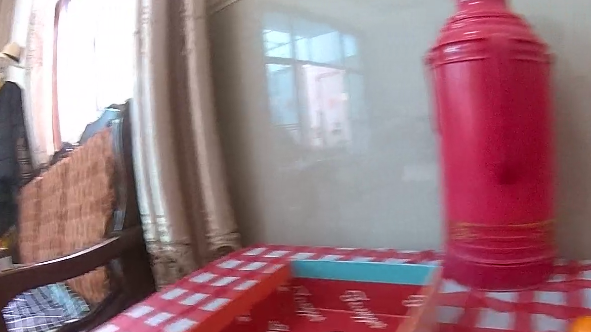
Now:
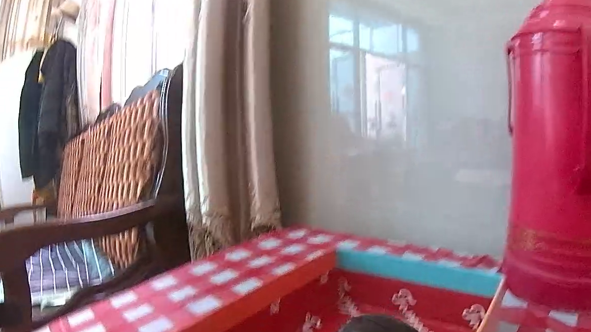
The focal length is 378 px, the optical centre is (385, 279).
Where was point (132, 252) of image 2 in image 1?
[103, 288]
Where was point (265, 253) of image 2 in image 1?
[228, 273]
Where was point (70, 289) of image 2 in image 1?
[49, 330]
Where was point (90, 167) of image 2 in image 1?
[49, 209]
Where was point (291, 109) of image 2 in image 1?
[236, 134]
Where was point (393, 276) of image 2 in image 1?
[345, 279]
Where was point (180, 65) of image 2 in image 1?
[128, 102]
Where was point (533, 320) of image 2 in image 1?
[474, 301]
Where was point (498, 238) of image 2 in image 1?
[439, 232]
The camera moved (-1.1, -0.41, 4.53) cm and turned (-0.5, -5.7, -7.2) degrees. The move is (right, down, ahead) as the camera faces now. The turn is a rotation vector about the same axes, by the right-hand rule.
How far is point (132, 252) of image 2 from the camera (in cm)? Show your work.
Same point in image 1: (103, 288)
Lens distortion: too large to triangulate
Depth ≈ 73.6 cm
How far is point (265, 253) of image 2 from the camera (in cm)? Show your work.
Same point in image 1: (228, 273)
Lens distortion: too large to triangulate
Depth ≈ 52.3 cm
